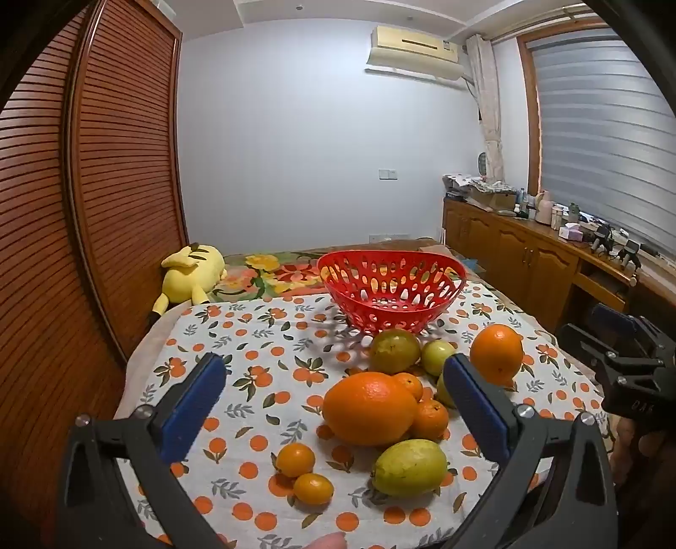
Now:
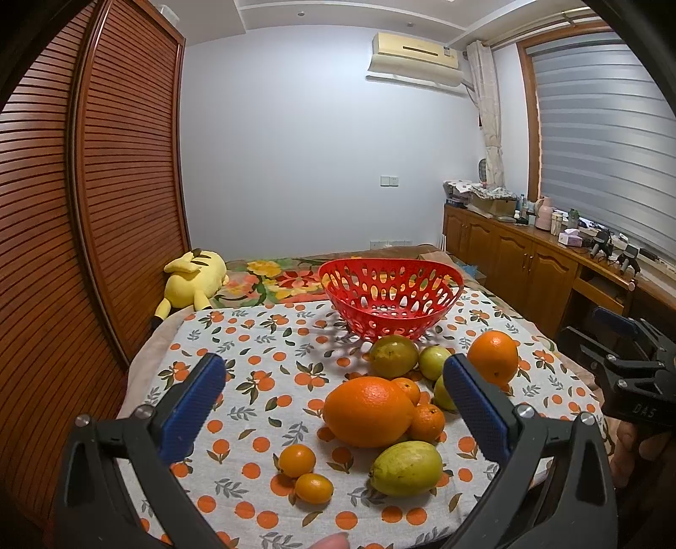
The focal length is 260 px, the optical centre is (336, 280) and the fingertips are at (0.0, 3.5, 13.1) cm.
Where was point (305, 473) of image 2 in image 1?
[304, 473]
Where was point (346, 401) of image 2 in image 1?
[346, 398]
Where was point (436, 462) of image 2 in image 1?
[440, 461]
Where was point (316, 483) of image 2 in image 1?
[315, 483]
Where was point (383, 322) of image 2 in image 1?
[384, 315]
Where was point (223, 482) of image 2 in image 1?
[220, 482]
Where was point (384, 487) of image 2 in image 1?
[386, 488]
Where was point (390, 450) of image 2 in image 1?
[392, 449]
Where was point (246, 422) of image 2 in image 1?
[244, 420]
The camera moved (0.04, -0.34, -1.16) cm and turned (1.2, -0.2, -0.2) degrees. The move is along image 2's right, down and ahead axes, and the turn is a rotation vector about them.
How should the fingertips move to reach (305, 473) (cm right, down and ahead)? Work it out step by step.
Match in image 1: (304, 473)
Lens distortion: too large to triangulate
Depth ~ 20.1 cm
Right of the camera ~ -3.0 cm
Down from the camera ~ 18.8 cm
Offset = (right, down, depth) - fingertips = (-3.0, 18.8, 20.1) - (0.0, 3.5, 13.1) = (-3.0, 15.3, 7.0) cm
Would the fingertips close on that exact spot? no
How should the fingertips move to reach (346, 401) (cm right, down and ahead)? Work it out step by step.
Match in image 1: (346, 398)
Lens distortion: small
With the camera's turn undone = (346, 398) rotated by (-1.2, 0.2, 0.2) degrees = (347, 405)
Shift in y = 405 - 401 = 4 px, too small to triangulate
Depth ~ 23.1 cm
Right of the camera ~ 1.0 cm
Down from the camera ~ 11.6 cm
Offset = (right, down, depth) - fingertips = (1.0, 11.6, 23.1) - (0.0, 3.5, 13.1) = (1.0, 8.1, 10.0) cm
Would the fingertips close on that exact spot? no
